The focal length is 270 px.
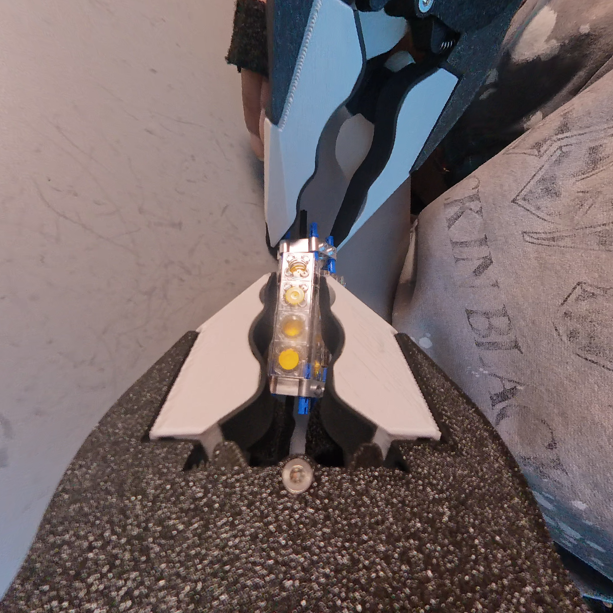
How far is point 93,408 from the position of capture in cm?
10.0

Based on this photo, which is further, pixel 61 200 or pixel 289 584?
pixel 61 200

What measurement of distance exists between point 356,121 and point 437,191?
0.36m

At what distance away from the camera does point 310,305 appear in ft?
0.44

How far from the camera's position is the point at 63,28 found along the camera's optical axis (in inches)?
4.17

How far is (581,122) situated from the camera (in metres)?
0.18

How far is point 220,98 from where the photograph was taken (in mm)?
152

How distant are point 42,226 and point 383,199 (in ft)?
0.50

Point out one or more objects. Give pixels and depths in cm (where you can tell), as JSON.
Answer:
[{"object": "counter", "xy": [102, 191], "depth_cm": 10.9}, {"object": "clear brick model", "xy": [295, 327]}, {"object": "grey printed garment", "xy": [520, 296], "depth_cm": 18.5}]

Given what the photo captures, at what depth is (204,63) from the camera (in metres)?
0.15

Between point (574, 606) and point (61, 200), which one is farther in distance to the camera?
point (61, 200)

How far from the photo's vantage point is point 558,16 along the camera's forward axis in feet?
0.70

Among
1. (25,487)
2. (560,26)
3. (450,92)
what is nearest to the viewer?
(25,487)

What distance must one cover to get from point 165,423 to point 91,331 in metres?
0.06

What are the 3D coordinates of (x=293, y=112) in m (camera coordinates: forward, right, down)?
(0.106, -0.005, -0.077)

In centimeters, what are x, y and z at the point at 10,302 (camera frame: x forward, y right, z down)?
(8.8, -9.9, -0.1)

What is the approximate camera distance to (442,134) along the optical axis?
0.13 meters

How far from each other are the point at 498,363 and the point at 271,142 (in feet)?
0.64
